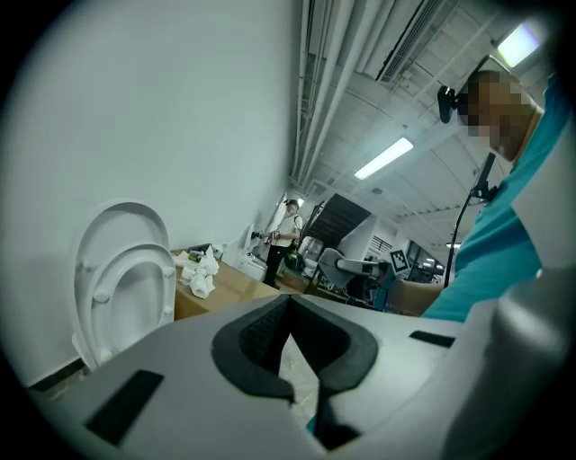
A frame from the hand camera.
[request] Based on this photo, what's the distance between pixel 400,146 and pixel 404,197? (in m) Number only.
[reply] 1.66
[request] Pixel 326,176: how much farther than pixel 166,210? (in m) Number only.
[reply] 2.59
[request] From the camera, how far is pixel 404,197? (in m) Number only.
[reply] 2.27
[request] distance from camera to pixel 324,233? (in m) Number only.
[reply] 4.55
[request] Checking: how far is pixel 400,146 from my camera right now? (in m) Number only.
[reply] 1.11
